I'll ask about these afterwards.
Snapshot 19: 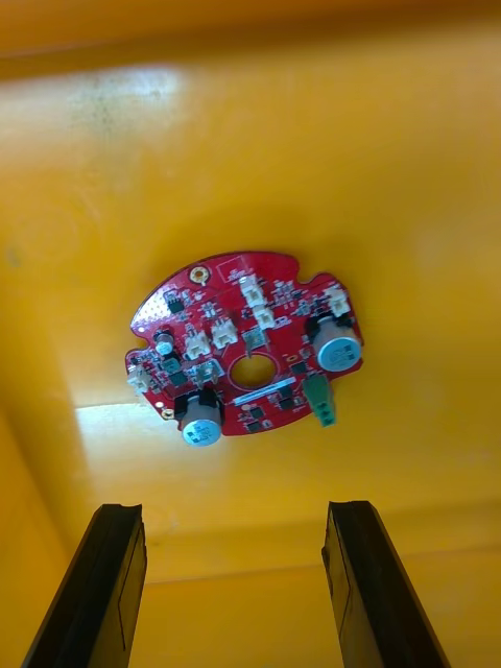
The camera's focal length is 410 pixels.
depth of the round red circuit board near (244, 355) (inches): 6.5
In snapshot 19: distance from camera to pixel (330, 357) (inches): 5.8
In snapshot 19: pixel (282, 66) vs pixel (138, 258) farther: pixel (138, 258)
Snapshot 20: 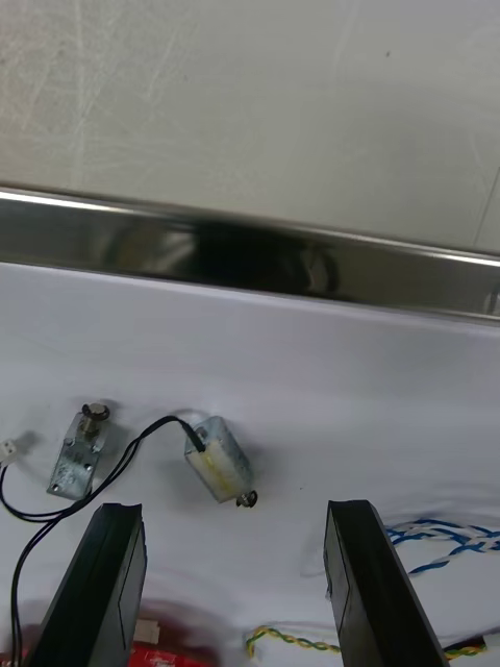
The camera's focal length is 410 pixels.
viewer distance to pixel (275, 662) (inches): 6.4
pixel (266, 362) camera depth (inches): 4.2
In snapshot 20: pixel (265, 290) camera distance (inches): 2.7
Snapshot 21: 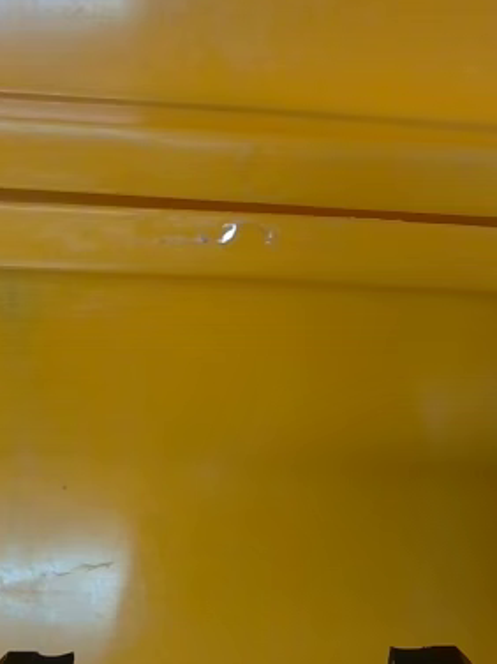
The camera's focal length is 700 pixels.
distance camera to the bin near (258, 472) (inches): 9.7
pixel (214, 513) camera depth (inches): 9.9
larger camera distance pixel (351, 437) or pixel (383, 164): pixel (351, 437)
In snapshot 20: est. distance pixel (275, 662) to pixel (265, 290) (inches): 6.6
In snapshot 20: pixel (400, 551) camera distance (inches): 5.5
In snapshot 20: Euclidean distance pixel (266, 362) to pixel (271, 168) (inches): 1.9
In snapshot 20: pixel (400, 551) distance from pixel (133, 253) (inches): 5.4
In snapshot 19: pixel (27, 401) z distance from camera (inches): 7.3
